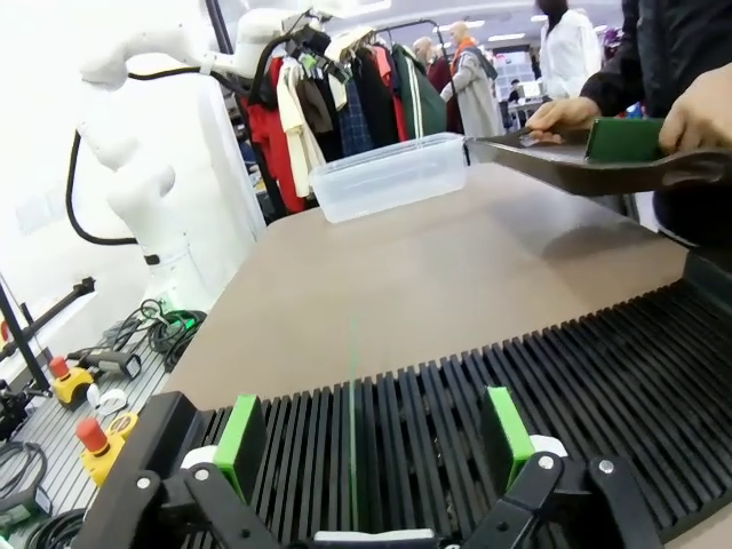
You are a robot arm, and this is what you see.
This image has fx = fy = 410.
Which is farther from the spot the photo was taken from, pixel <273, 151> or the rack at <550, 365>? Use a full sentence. In this photo, of pixel <273, 151> and the rack at <550, 365>, the more distant one is pixel <273, 151>.
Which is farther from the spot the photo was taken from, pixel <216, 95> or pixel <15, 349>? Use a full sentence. In this photo, of pixel <216, 95> and pixel <15, 349>, the more distant one is pixel <216, 95>.
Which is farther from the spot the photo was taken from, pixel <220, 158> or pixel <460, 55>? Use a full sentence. In this photo, of pixel <220, 158> and pixel <460, 55>, the more distant one is pixel <460, 55>.
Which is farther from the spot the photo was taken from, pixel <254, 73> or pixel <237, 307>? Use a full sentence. In this photo, of pixel <254, 73> and pixel <237, 307>, the more distant one is pixel <254, 73>.
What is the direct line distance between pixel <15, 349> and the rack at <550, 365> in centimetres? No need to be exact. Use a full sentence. As the crow flies, pixel <15, 349> to the rack at <550, 365> is 121 cm.
